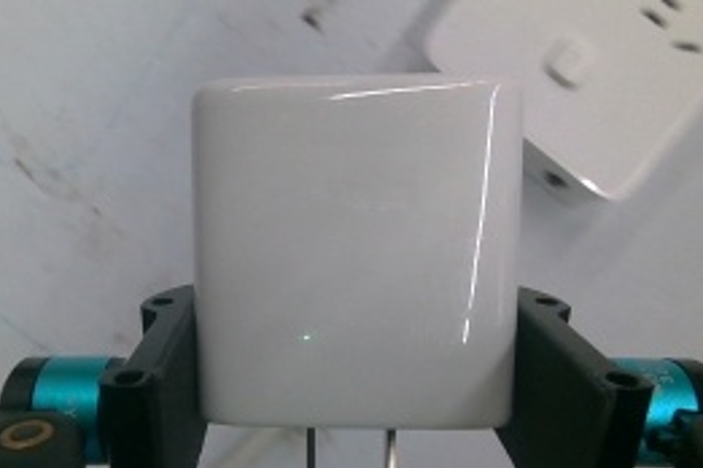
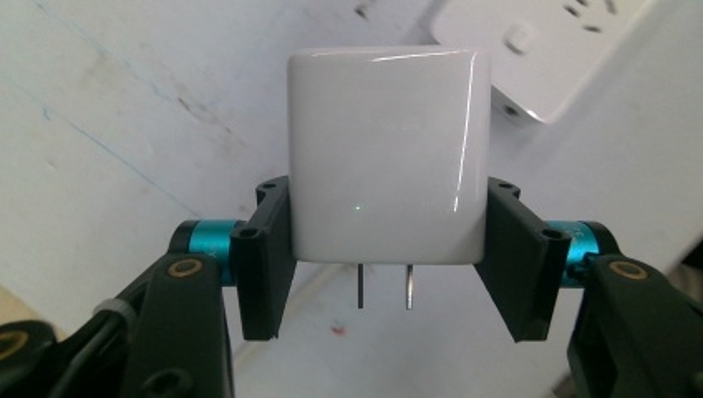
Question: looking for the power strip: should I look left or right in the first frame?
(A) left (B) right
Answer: (B)

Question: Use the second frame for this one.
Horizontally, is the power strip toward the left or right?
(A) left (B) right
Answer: (B)

